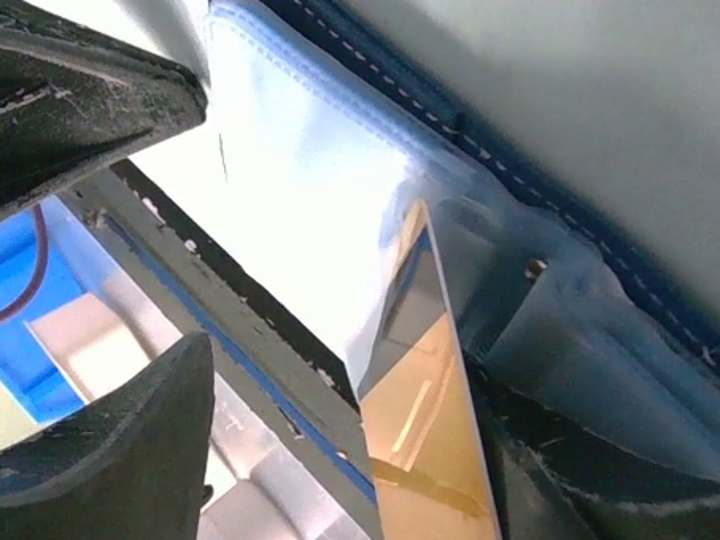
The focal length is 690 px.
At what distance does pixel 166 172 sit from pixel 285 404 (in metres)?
0.112

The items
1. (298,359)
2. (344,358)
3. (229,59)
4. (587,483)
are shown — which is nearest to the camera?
(587,483)

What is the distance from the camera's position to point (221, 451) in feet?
1.954

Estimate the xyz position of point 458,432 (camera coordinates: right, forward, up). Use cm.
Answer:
(1.5, 10.5, -2.5)

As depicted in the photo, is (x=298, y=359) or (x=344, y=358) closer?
(x=344, y=358)

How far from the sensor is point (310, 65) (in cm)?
11.0

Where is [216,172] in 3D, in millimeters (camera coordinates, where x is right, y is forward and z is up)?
(-41, 194, 28)

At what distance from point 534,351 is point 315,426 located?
0.612ft

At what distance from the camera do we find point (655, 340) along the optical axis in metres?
0.092

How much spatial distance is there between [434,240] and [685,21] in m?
0.045

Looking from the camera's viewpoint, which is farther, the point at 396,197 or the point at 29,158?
the point at 29,158

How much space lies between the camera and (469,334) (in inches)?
4.57

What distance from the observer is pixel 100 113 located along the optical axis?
0.156 metres

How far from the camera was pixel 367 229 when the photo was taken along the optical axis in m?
0.129

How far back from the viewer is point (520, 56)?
0.287ft

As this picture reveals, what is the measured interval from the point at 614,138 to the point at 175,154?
15.8 cm

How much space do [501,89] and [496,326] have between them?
0.037 m

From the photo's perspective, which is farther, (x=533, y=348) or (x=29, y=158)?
(x=29, y=158)

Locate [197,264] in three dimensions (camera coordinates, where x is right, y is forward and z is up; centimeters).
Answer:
(-6.5, 27.0, 0.2)

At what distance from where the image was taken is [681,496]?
66mm

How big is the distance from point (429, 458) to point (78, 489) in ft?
0.207

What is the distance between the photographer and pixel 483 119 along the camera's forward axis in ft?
0.328

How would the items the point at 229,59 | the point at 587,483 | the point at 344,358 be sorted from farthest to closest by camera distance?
the point at 344,358 > the point at 229,59 > the point at 587,483
